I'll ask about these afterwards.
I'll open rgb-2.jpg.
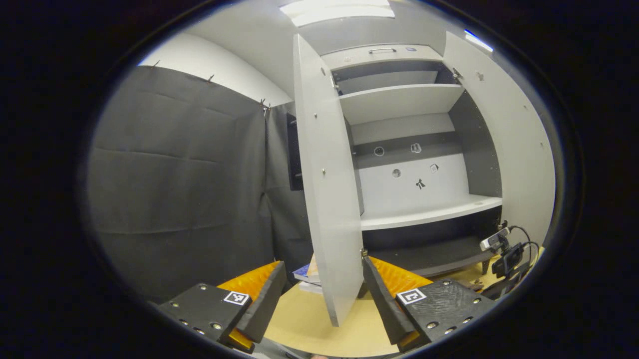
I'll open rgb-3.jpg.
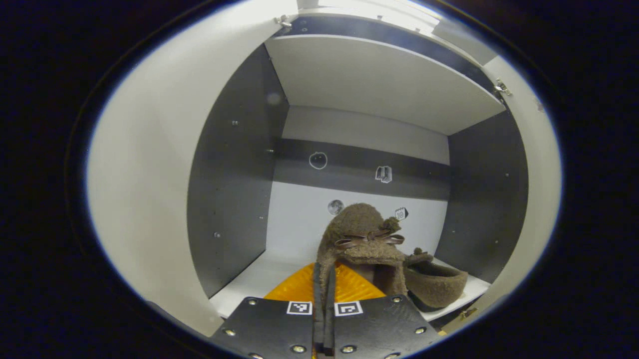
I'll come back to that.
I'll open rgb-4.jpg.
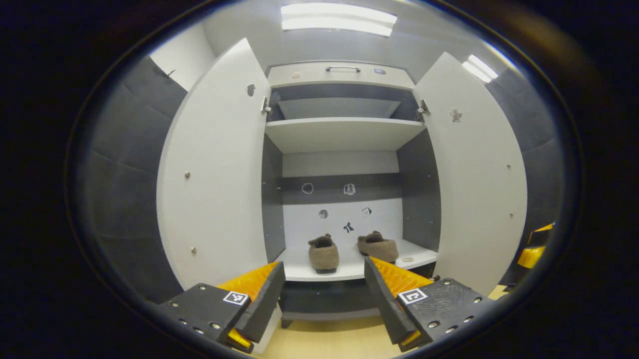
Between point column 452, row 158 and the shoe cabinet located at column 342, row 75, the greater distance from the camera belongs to the shoe cabinet located at column 342, row 75.
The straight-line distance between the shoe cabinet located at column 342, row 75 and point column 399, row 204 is 24.2 inches.
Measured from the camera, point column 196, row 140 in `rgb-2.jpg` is 28.9 inches away.
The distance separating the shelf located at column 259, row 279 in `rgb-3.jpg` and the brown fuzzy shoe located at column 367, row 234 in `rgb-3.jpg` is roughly 9.1 inches.
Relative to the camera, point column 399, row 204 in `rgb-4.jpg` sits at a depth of 24.5 inches.
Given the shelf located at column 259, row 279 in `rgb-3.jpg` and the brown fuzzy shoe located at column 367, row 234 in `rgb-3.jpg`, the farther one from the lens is the shelf.
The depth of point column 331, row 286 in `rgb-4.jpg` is 20.2 inches.
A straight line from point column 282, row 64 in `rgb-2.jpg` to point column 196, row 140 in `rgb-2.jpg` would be 75.1 inches long.
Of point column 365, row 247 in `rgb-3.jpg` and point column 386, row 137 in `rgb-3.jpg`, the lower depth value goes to point column 365, row 247 in `rgb-3.jpg`.
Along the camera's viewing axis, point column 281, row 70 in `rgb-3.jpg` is 9.5 inches out.
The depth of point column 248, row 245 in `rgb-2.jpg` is 34.8 inches.
